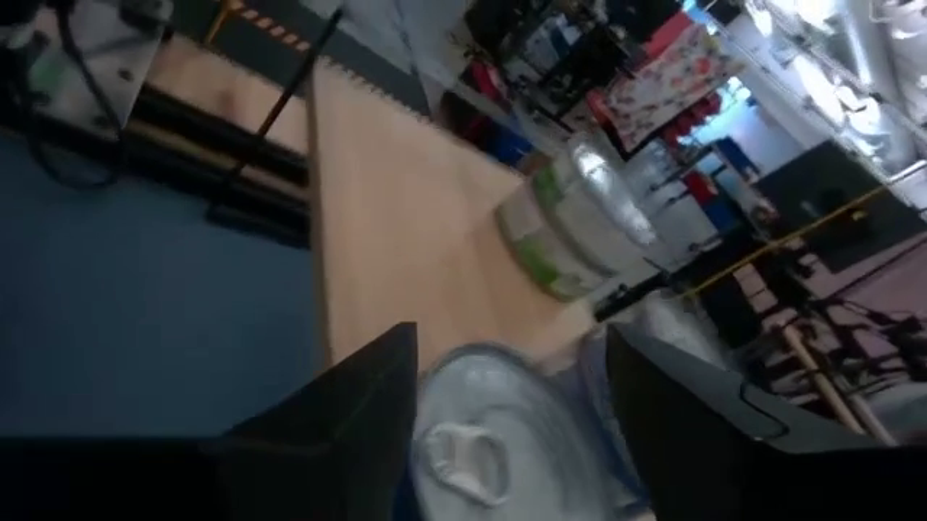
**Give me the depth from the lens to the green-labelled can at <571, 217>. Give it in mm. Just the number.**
264

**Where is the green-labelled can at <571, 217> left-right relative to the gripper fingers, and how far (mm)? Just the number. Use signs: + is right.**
47

